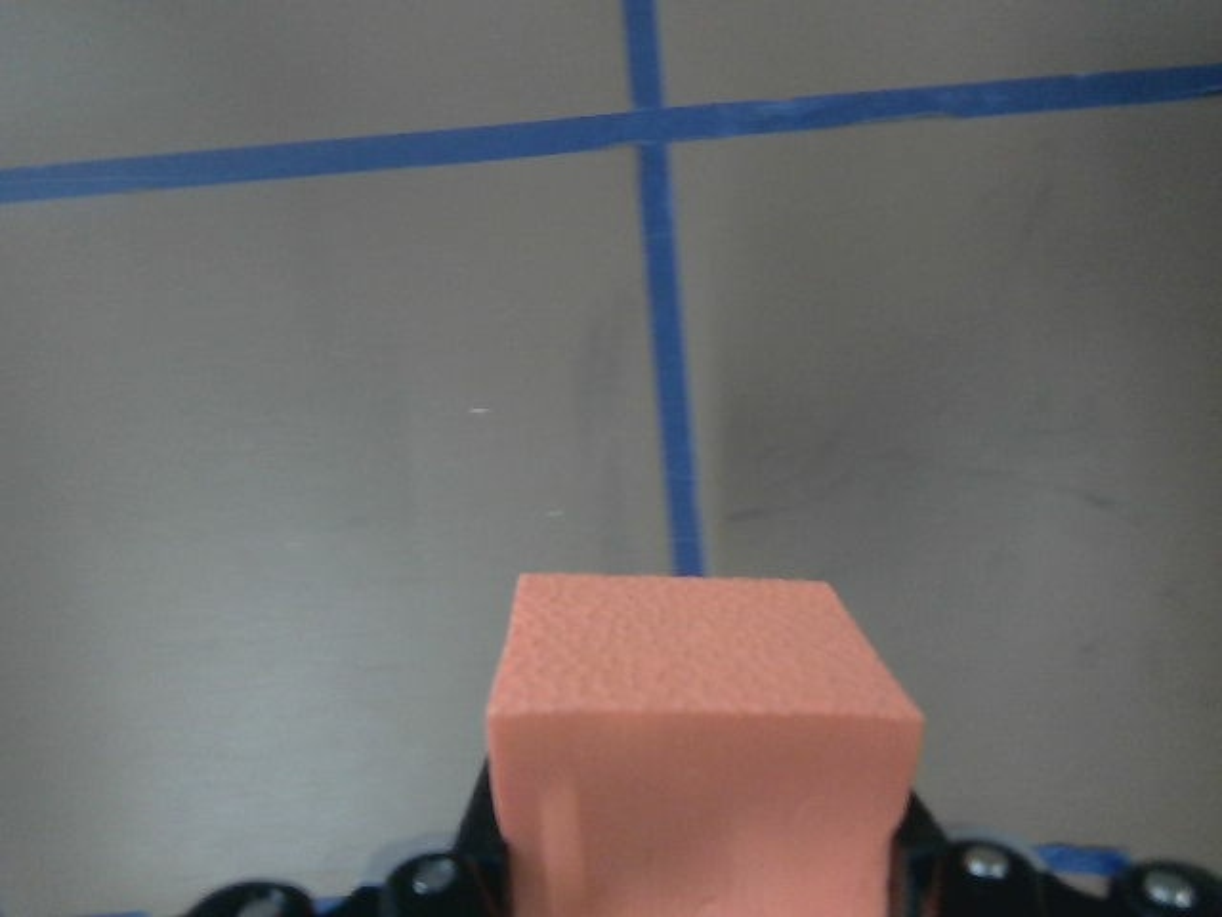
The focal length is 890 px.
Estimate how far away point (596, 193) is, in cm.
26.2
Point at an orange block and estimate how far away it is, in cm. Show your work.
Position in the image: (707, 740)
Edge pixels: (489, 746), (917, 746)
Apparent span = 917 - 489 = 428 px
True span ≈ 5.6 cm
Distance = focal length × true span / apparent span = 890 × 5.6 / 428 = 11.6 cm
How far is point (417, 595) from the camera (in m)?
0.278
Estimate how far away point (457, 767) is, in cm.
28.5
